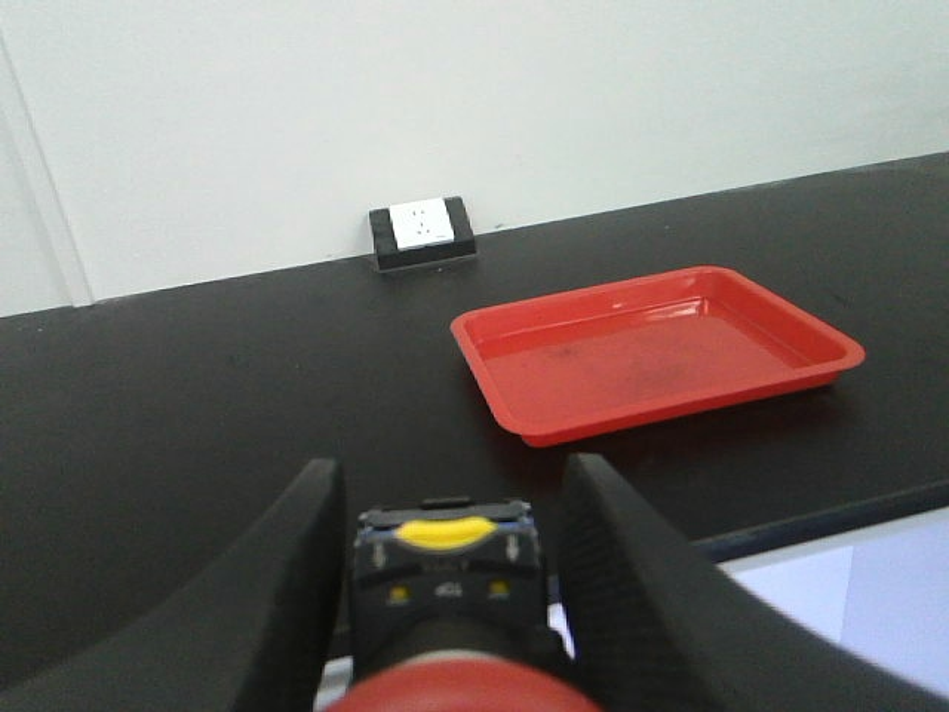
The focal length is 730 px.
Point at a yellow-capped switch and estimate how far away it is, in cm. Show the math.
Pixel: (439, 534)
Edges: (396, 536), (492, 531)
Apparent size = sqrt((492 - 396)^2 + (536 - 531)^2) = 96 px
Real size: about 1.4 cm
Depth = focal length * real size / apparent size = 730 * 1.4 / 96 = 10.6 cm
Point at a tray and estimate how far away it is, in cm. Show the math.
Pixel: (587, 362)
Edges: (480, 384), (806, 313)
Apparent size = sqrt((806 - 480)^2 + (384 - 313)^2) = 334 px
Real size: about 32.8 cm
Depth = focal length * real size / apparent size = 730 * 32.8 / 334 = 71.7 cm
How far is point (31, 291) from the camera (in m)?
1.08
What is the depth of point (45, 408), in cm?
79.8
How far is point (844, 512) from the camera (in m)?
0.52
